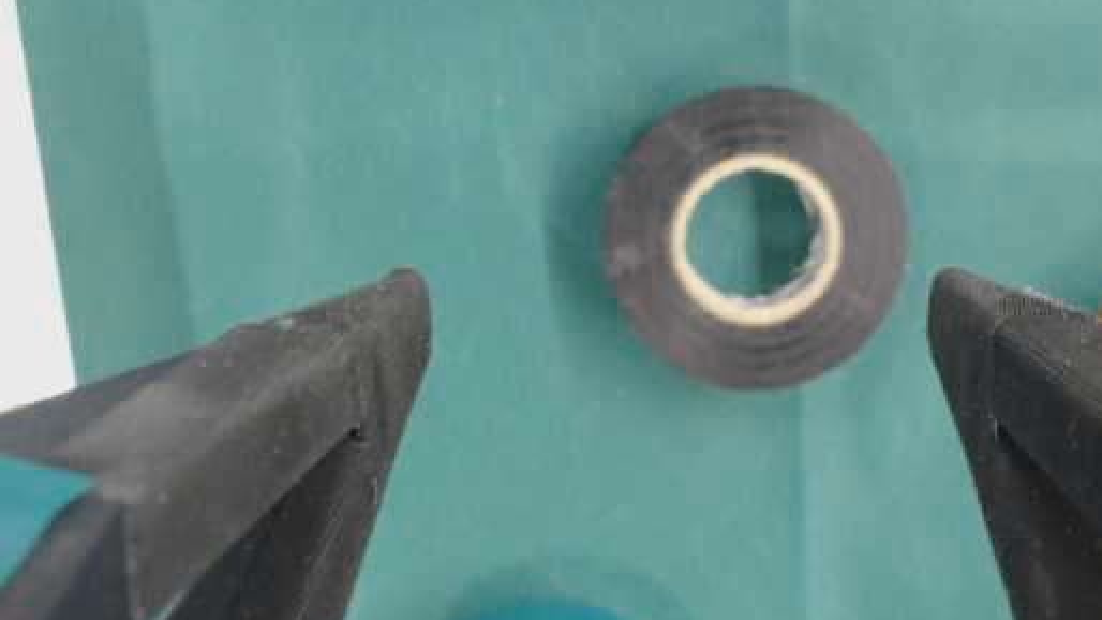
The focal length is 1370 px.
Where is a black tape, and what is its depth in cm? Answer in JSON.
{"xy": [779, 123], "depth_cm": 29.5}
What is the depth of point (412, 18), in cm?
30.8
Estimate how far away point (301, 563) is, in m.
0.13
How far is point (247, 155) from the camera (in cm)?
31.0
